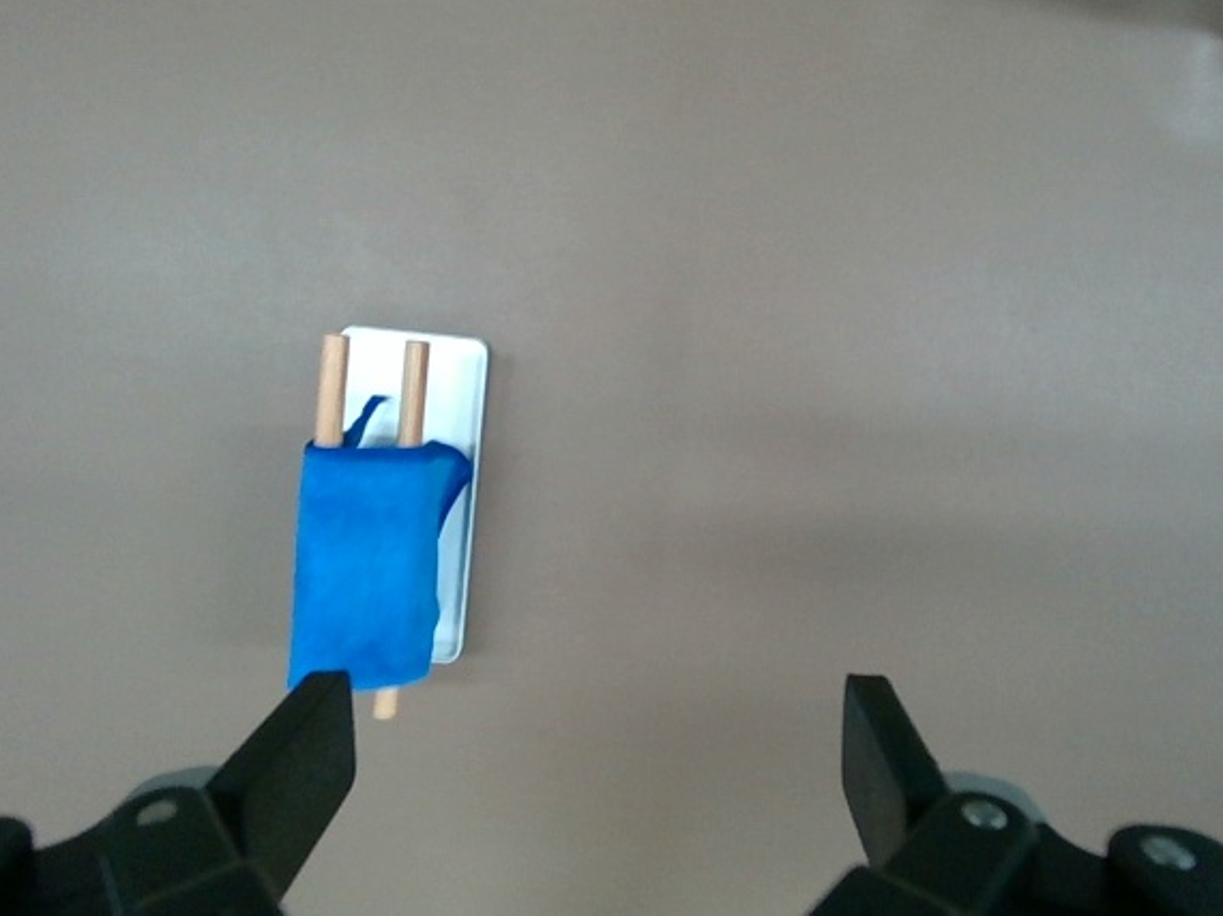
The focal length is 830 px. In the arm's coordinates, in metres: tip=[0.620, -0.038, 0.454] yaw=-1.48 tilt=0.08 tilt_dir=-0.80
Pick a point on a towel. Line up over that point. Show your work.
Towel: at (367, 563)
Going straight down, the gripper lands at: (600, 471)
Error right in the picture ≈ -0.139 m
Error up in the picture ≈ -0.039 m
Picture right, in the arm's axes = (cos(yaw), sin(yaw)) = (cos(-1.48), sin(-1.48)) = (0.091, -0.996)
Picture up, in the arm's axes = (-sin(yaw), cos(yaw)) = (0.996, 0.091)
Move = error right · picture right + error up · picture up = -0.139 · (0.091, -0.996) + (-0.039) · (0.996, 0.091) = (-0.051, 0.135) m
Goal = tip + move = (0.620, -0.038) + (-0.051, 0.135) = (0.569, 0.097) m
Length of the move = √((-0.051)² + 0.135²) = 0.144 m
Lined up before the move (within 0.02 m)? 0.144 ≥ 0.02, so no
